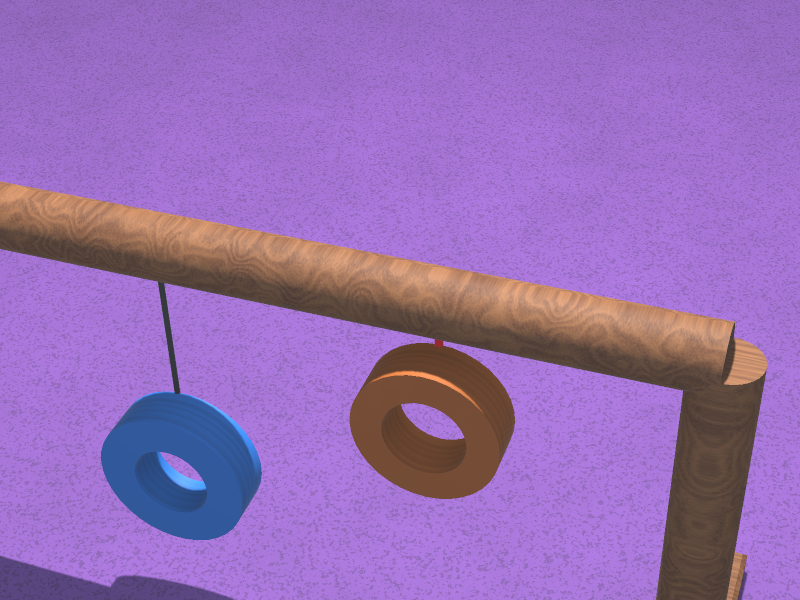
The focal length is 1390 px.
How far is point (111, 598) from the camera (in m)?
0.605
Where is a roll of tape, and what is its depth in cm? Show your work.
Location: (446, 392)
Edges: (365, 382), (501, 459)
Span in the image = √((501 − 365)² + (459 − 382)²) = 156 px
Real span ≈ 5.4 cm
Depth = focal length × real span / span in the image = 1390 × 5.4 / 156 = 48.1 cm
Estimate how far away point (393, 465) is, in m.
0.506
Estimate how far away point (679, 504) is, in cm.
48.1
